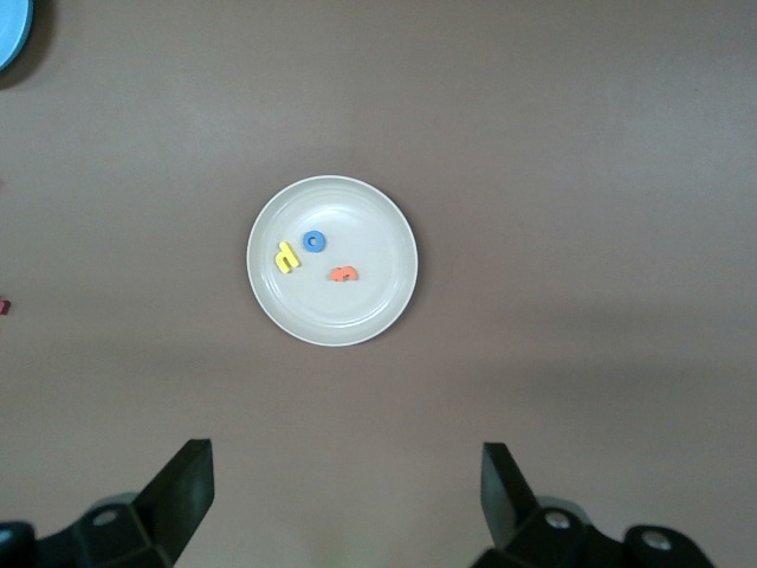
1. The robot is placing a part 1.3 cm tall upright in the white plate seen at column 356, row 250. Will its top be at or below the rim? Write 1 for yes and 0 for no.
1
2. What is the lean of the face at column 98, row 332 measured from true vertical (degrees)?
90
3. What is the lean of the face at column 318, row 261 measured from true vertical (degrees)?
88
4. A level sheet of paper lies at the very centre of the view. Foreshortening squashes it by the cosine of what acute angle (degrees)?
12
